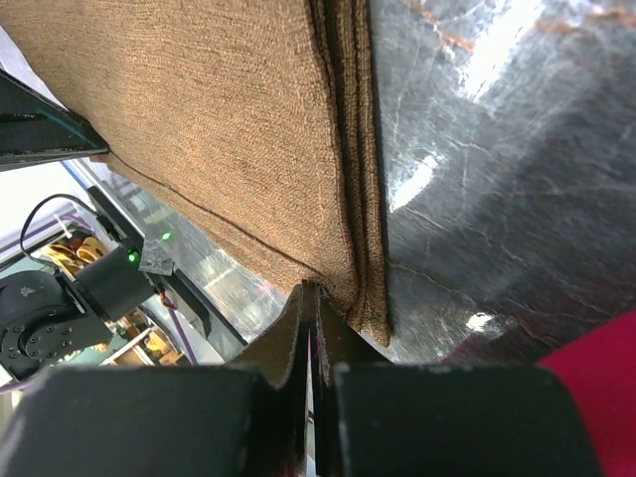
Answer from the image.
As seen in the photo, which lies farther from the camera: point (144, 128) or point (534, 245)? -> Point (144, 128).
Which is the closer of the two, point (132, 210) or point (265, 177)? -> Point (265, 177).
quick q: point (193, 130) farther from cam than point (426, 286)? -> Yes.
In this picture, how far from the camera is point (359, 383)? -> 0.033 meters.
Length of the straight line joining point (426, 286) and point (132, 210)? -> 0.311 meters.
